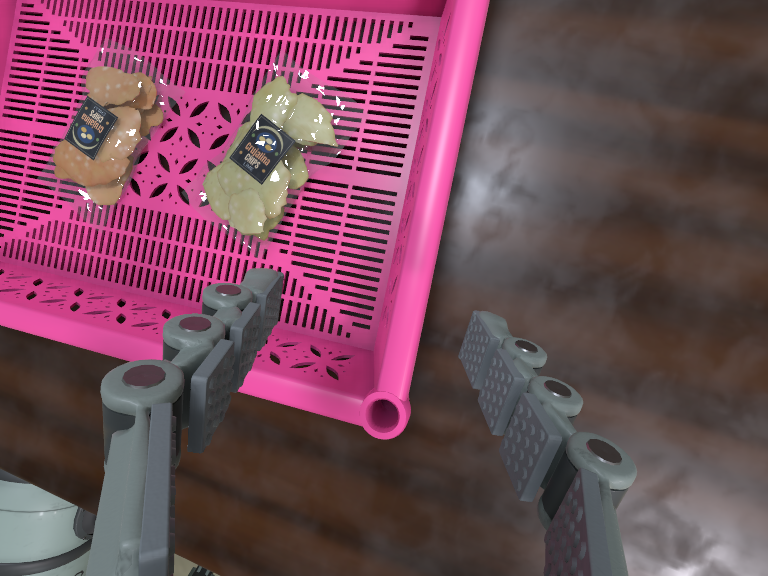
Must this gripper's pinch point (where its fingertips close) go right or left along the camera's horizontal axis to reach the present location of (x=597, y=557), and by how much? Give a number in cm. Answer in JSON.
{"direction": "right", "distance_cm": 3.9}

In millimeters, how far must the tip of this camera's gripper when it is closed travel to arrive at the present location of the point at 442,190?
114

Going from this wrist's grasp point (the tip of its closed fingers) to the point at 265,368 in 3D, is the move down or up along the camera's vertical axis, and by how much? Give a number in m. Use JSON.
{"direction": "down", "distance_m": 0.034}

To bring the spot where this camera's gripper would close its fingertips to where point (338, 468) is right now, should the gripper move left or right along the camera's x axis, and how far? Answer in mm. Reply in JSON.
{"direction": "left", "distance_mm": 31}

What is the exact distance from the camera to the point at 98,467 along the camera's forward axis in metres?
0.34

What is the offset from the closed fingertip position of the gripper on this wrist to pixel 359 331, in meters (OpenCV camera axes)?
(-0.015, 0.015, 0.143)

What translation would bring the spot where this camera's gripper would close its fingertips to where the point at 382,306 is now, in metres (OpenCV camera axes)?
(0.002, -0.004, 0.140)

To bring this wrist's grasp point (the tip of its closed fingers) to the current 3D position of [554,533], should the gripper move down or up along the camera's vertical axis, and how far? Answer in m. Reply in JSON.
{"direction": "down", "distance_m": 0.037}

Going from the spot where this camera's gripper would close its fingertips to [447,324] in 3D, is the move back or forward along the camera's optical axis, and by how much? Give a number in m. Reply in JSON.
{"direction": "forward", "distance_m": 0.137}

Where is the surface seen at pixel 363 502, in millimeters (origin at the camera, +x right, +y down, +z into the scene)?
(-15, 158, 296)

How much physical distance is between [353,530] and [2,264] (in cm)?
37.3

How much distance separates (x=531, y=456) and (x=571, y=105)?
254 mm

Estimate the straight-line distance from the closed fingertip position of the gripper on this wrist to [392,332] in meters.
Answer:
0.09

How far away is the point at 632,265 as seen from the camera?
0.26 metres

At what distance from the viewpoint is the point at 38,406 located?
353 millimetres

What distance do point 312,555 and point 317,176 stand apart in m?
0.29

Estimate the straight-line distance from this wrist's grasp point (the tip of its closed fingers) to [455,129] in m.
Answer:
0.14

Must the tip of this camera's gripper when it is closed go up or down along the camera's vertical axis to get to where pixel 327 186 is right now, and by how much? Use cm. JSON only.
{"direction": "up", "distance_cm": 9.2}

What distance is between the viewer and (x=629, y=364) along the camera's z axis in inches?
10.35

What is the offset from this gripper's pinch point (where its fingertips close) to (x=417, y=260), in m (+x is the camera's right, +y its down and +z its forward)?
(0.022, -0.033, 0.081)
